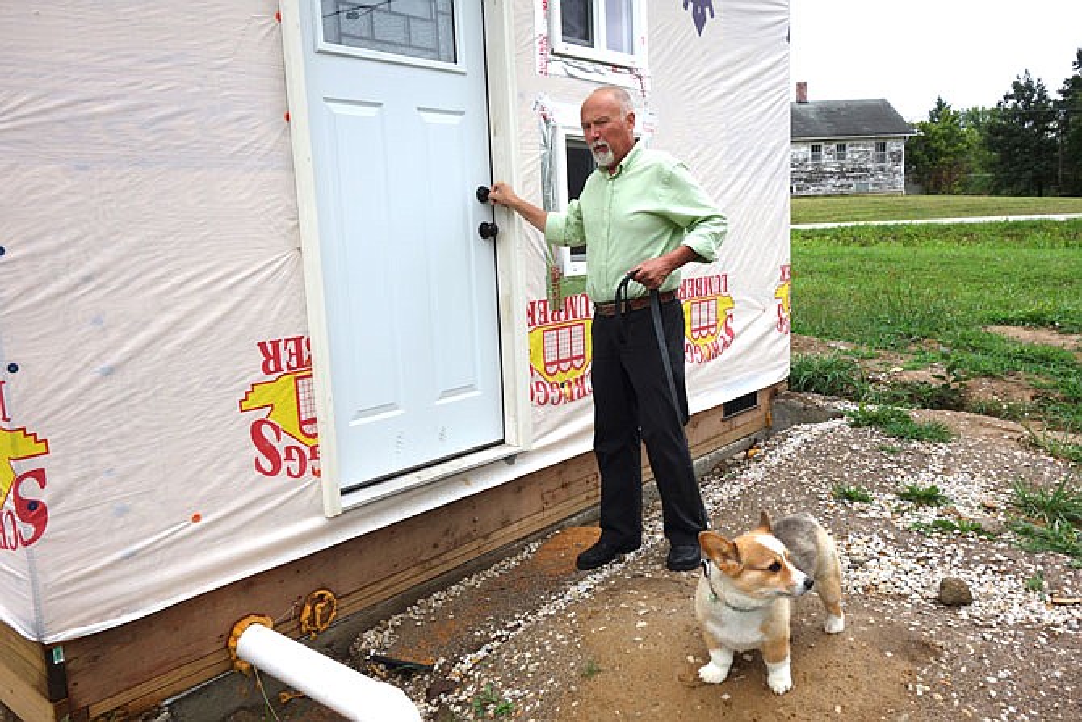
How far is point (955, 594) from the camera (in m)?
3.35
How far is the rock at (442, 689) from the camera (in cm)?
304.7
